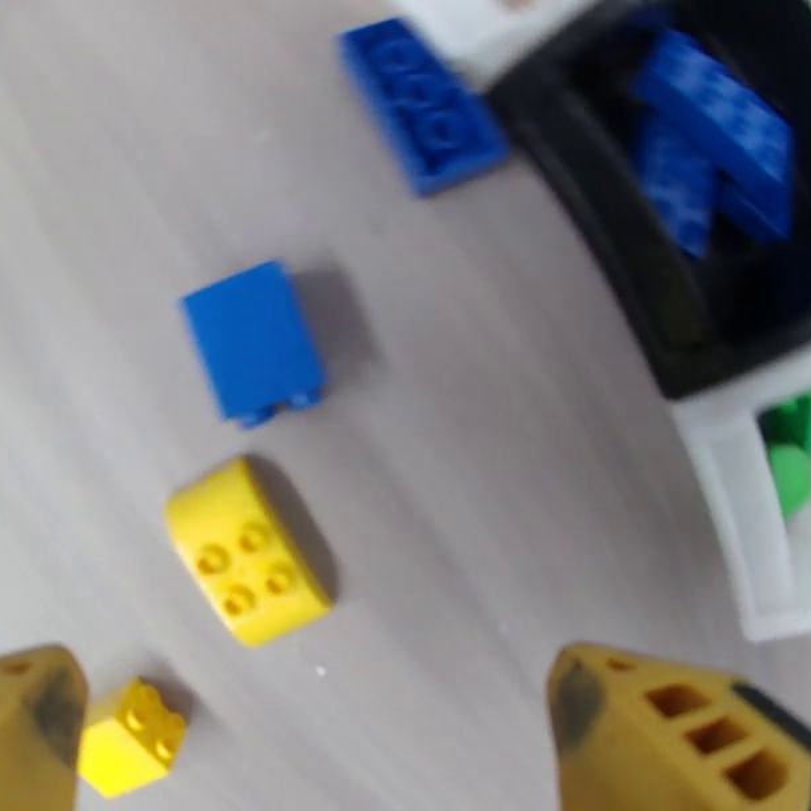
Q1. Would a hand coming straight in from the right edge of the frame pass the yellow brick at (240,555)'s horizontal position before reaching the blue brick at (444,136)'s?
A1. no

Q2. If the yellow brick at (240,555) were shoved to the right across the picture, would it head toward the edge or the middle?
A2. the middle

